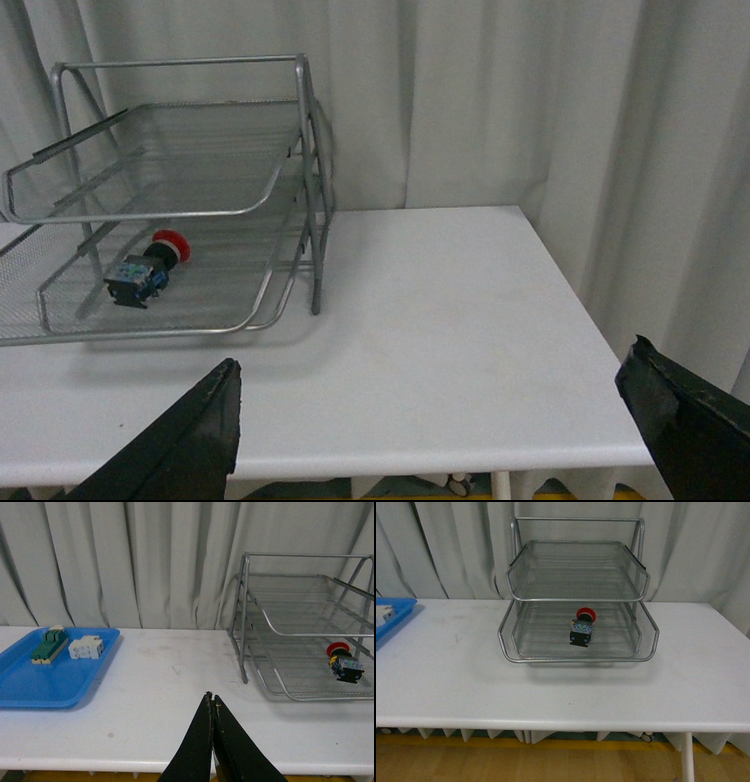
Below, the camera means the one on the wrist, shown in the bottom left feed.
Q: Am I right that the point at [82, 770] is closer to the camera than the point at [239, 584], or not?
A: Yes
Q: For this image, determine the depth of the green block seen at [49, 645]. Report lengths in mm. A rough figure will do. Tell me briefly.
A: Roughly 595 millimeters from the viewpoint.
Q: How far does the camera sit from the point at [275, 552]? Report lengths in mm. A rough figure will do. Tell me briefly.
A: Maybe 604 millimeters.
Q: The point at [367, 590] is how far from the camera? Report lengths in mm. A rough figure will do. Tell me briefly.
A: I'd estimate 576 millimeters.
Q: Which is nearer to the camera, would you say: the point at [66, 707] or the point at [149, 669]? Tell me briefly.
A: It's the point at [66, 707].
